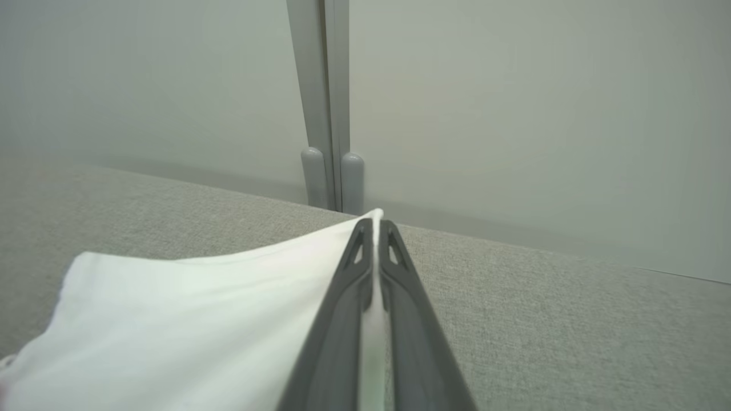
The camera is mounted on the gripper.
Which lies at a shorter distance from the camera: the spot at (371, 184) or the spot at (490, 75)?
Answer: the spot at (490, 75)
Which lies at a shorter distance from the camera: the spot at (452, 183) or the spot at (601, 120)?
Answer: the spot at (601, 120)
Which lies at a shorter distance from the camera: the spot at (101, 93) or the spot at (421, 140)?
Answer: the spot at (421, 140)
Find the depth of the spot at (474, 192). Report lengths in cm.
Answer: approximately 46.4 cm
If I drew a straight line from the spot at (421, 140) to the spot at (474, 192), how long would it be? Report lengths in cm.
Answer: approximately 13.0 cm
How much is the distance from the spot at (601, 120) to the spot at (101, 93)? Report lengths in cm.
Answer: approximately 79.2 cm
